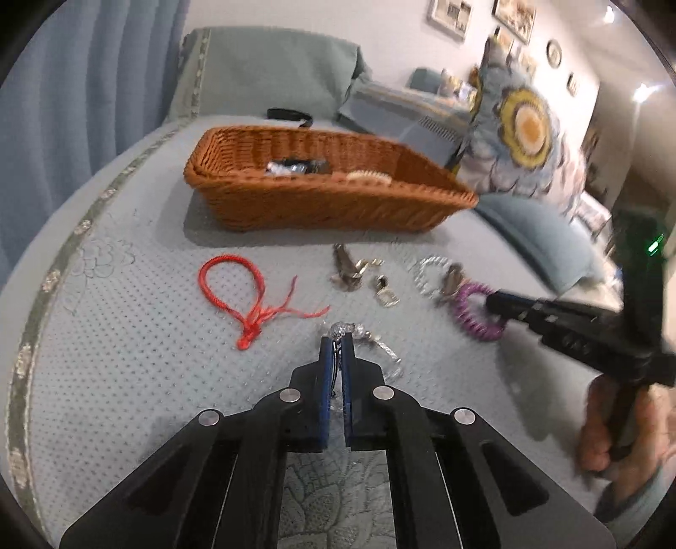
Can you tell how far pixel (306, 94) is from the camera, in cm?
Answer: 90.3 cm
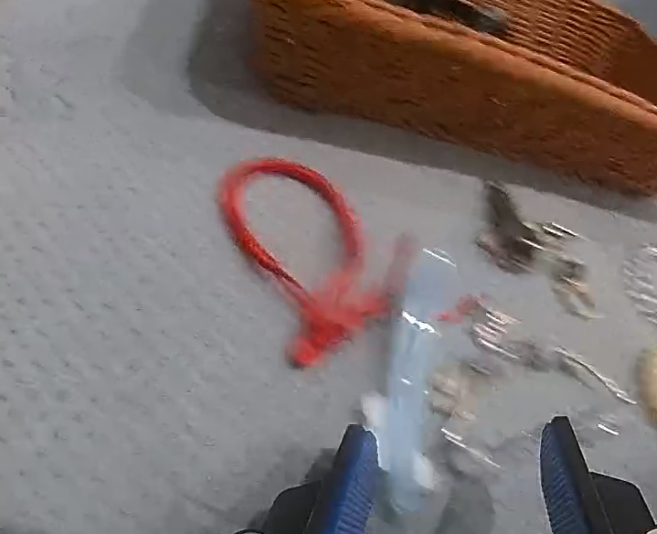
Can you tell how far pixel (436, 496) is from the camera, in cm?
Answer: 13.2 cm
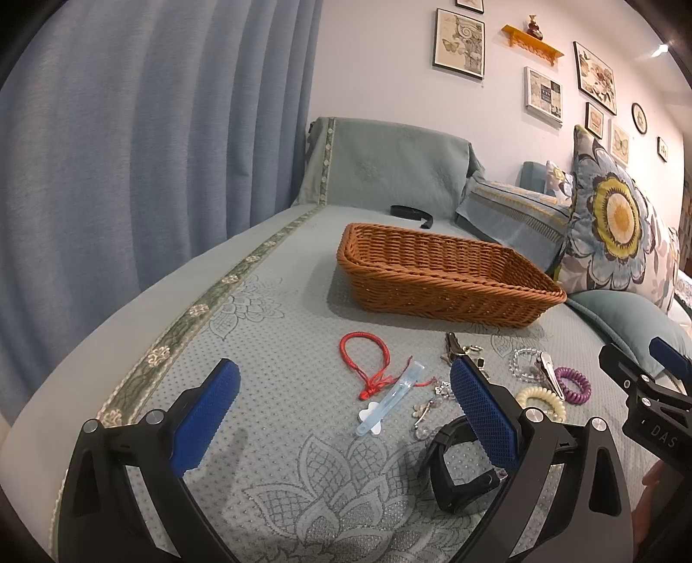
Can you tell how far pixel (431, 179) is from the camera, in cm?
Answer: 112.6 cm
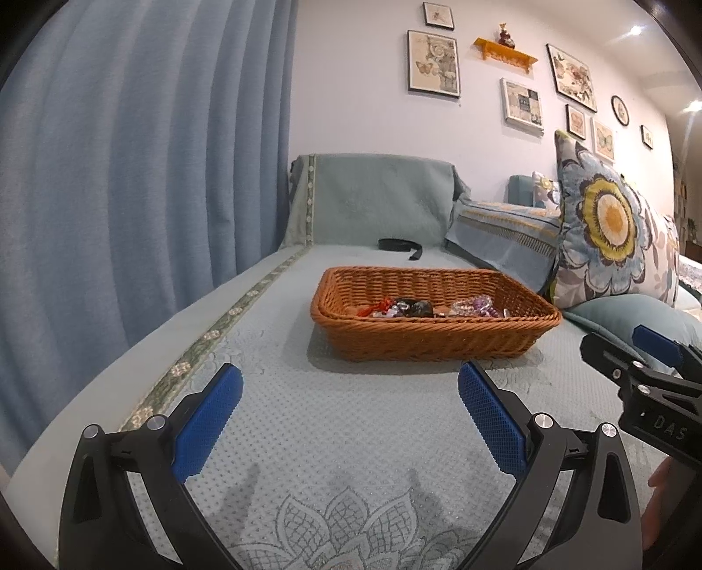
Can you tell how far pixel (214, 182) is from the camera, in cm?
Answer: 66.6 cm
